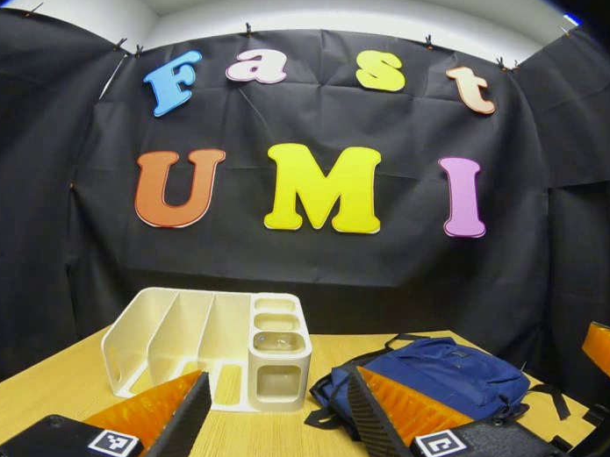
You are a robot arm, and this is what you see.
Depth estimate for the white bookshelf at (176, 335), please. [m]
0.487 meters
the spot at (307, 170) or the spot at (390, 441) nearer to camera
the spot at (390, 441)
distance from camera to the spot at (358, 214)? [m]
0.795 meters
Range to the spot at (151, 163)? [m]
0.796 meters
How far is the spot at (150, 207) from where the picture was taken? [m]
0.775 meters
how far away is the spot at (440, 328) from the camera in this shot
[m]
0.793 meters
From the camera, how far is the spot at (362, 99)? [m]
0.825 meters
